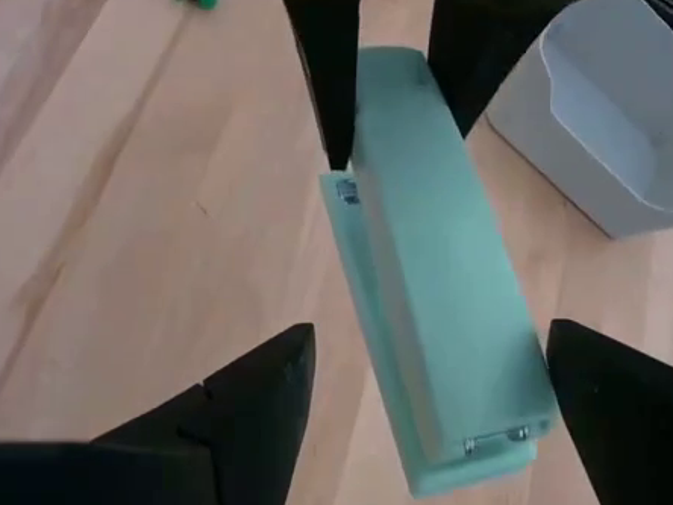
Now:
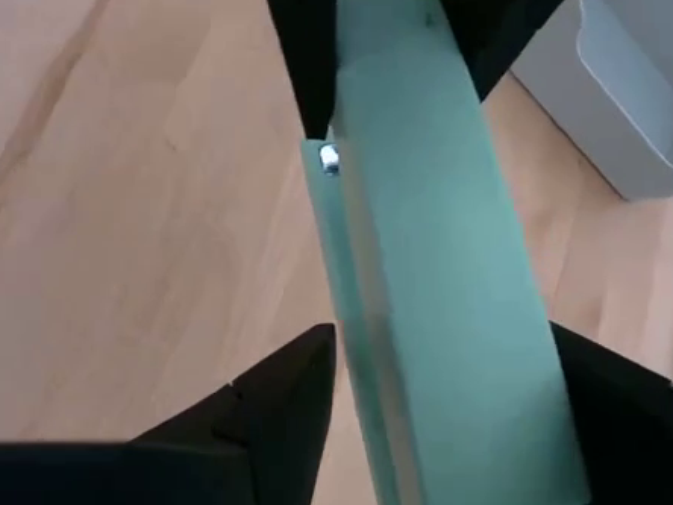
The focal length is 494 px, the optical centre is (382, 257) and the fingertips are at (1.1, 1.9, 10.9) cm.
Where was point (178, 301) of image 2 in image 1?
[211, 345]
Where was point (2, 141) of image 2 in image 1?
[62, 216]
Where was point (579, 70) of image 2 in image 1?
[554, 125]
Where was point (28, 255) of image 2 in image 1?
[82, 309]
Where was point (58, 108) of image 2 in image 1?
[110, 181]
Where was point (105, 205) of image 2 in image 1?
[148, 264]
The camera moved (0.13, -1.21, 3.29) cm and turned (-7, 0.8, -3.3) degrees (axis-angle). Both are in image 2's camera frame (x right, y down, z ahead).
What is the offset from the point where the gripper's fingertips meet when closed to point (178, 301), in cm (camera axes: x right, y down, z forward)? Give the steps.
Match in image 1: (211, 345)
Lens distortion: small
With the camera's turn undone = (211, 345) rotated by (7, -0.8, 3.3) degrees = (202, 274)
Disparity in y = 274 - 301 = -27 px
Pixels from centre = 274 - 257 = 17 px
Depth = (focal length · move down - pixels from centre · move ahead) / disparity = (494 · (-1.21) - 17 · 3.29) / (-27) = (-597.74 - 55.93) / (-27) = -653.67 / (-27) = 24.2 cm
Right of the camera = (x - centre x) · depth / focal length = (178 - 382) · 24.2 / 494 = -10.0 cm
Down from the camera = (y - centre y) · depth / focal length = (301 - 257) · 24.2 / 494 = 2.2 cm
Offset = (right, down, depth) - fingertips = (-10.0, 2.2, 24.2) - (1.1, 1.9, 10.9) = (-11.1, 0.3, 13.3) cm
Between the fingers? no
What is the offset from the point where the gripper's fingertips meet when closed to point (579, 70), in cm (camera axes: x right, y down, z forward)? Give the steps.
Match in image 1: (554, 125)
Lens distortion: small
With the camera's turn undone = (554, 125) rotated by (7, -0.8, 3.3) degrees = (562, 69)
Disparity in x = 562 - 579 = -17 px
Pixels from centre = 562 - 382 = 180 px
Depth = (focal length · move right - pixels from centre · move ahead) / disparity = (494 · 0.13 - 180 · 3.29) / (-17) = (64.22 - 592.2) / (-17) = -527.98 / (-17) = 31.1 cm
Right of the camera = (x - centre x) · depth / focal length = (579 - 382) · 31.1 / 494 = 12.4 cm
Down from the camera = (y - centre y) · depth / focal length = (70 - 257) · 31.1 / 494 = -11.8 cm
Offset = (right, down, depth) - fingertips = (12.4, -11.8, 31.1) - (1.1, 1.9, 10.9) = (11.3, -13.7, 20.2) cm
Between the fingers? no
